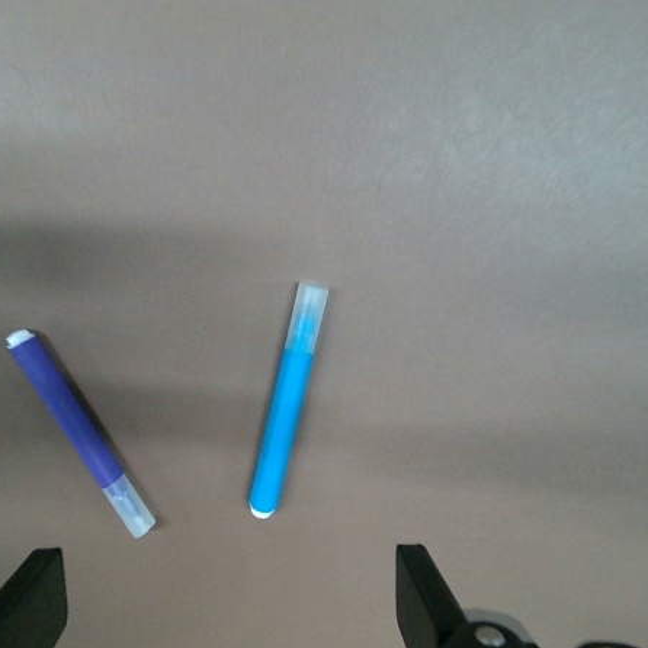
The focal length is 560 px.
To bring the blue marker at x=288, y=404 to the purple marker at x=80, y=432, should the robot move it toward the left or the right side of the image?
left
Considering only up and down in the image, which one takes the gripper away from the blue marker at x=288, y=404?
down
